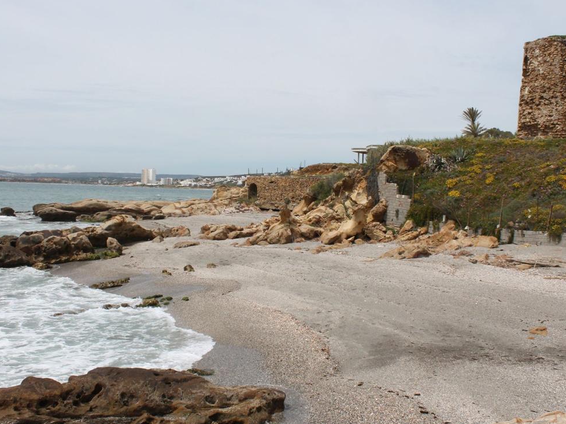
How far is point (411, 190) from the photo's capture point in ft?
70.7

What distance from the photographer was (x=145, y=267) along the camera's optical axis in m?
17.8

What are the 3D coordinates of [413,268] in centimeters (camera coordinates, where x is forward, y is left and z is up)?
(1375, -366, -160)

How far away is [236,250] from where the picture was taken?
19.0m

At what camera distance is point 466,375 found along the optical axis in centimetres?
711

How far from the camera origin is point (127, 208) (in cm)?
4164

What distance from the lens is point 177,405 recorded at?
6213 millimetres

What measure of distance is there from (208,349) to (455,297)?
5.69 metres

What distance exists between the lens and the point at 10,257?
62.2ft

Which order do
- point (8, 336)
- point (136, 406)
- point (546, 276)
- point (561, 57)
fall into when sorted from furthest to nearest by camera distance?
point (561, 57)
point (546, 276)
point (8, 336)
point (136, 406)

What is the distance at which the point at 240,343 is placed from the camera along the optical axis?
9.02 metres

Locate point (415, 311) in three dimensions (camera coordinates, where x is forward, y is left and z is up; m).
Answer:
(10.25, -2.79, -2.08)

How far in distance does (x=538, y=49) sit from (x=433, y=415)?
22652 millimetres

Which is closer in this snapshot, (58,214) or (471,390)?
(471,390)

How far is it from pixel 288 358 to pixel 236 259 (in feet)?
32.0

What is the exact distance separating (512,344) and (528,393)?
1.93 m

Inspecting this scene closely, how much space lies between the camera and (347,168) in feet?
136

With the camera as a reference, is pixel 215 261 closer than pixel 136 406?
No

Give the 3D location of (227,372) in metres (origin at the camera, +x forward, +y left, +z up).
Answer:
(7.72, 0.87, -2.52)

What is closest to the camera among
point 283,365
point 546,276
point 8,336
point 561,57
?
point 283,365

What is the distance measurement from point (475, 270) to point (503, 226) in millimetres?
3937

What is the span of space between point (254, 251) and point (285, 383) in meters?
11.6

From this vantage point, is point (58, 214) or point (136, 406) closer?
point (136, 406)
